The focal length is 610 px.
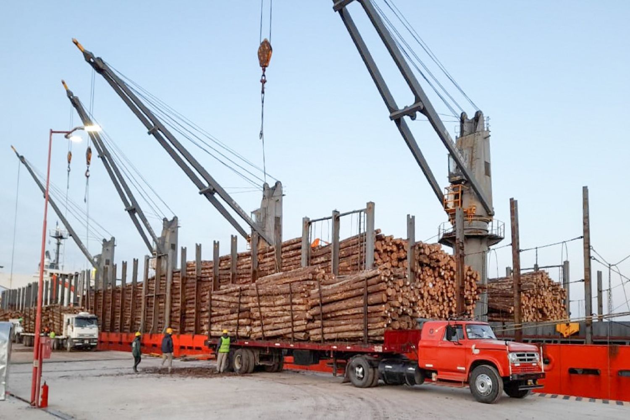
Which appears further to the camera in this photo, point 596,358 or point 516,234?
point 516,234

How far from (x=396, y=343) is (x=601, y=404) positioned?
501 centimetres

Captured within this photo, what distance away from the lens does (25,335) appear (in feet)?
146

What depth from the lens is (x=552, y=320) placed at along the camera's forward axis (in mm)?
26922

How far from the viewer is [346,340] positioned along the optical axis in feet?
57.1

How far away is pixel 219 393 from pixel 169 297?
62.7ft

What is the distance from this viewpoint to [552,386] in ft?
52.1

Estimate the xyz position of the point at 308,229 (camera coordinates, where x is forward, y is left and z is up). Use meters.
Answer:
(25.23, 0.29, -0.80)

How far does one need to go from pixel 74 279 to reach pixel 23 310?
42.8ft

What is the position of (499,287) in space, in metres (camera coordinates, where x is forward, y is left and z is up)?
(27.78, -8.46, -3.55)

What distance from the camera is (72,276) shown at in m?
49.4

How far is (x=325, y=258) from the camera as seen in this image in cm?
2458

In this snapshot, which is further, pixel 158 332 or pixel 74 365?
pixel 158 332

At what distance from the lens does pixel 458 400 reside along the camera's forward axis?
14.0 metres

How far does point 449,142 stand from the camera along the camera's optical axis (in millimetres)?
26422

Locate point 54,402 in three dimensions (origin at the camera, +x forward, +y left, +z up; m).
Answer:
(13.39, 5.75, -4.25)

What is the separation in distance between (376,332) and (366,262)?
16.9 ft

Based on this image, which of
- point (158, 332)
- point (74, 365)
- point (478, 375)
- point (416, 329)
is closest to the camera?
point (478, 375)

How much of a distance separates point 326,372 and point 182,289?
14178 millimetres

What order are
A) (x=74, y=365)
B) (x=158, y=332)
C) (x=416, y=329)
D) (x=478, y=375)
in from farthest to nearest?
1. (x=158, y=332)
2. (x=74, y=365)
3. (x=416, y=329)
4. (x=478, y=375)

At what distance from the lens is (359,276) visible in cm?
1725

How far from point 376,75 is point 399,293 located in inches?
532
